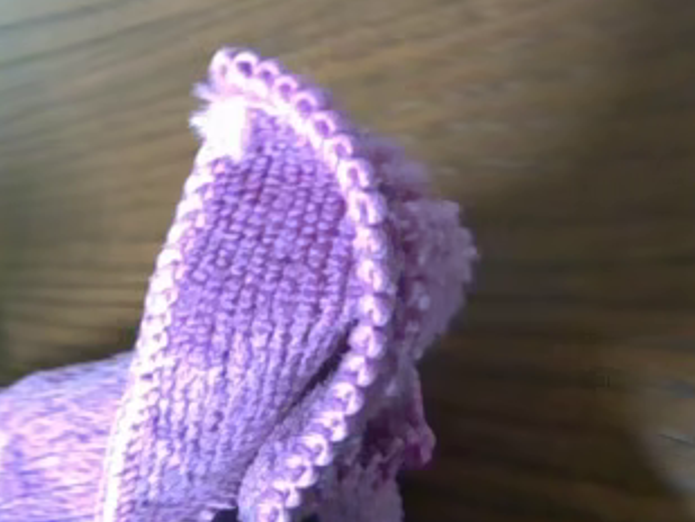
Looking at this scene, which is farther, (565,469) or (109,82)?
(109,82)

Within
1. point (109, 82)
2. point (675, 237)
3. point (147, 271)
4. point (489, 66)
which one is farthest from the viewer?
point (109, 82)

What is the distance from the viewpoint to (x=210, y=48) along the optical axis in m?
0.178

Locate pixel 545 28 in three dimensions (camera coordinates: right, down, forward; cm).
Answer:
(3.1, -3.8, 12.5)

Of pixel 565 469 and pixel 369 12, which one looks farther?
pixel 369 12

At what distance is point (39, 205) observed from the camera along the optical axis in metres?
0.220

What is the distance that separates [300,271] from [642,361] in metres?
0.052

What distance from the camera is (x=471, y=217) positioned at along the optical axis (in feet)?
0.421

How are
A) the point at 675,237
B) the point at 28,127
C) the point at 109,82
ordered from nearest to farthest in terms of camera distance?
the point at 675,237 < the point at 109,82 < the point at 28,127

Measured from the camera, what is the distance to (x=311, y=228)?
3.61 inches

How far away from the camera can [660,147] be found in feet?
0.366

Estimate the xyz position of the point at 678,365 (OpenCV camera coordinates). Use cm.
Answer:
(4.5, 1.5, 10.6)

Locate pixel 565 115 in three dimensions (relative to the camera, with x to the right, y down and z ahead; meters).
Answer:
(0.034, -0.023, 0.121)

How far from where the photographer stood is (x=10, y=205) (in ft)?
0.761

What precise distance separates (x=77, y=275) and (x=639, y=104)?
0.150m

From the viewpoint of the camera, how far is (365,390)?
0.275ft

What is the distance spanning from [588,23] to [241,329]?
0.074 meters

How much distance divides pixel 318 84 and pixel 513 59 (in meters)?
0.043

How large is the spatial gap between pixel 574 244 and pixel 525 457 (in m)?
0.034

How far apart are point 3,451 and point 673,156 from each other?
0.512ft

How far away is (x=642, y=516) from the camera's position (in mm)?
105

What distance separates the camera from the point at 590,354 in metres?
0.113

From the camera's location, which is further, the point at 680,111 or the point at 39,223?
the point at 39,223
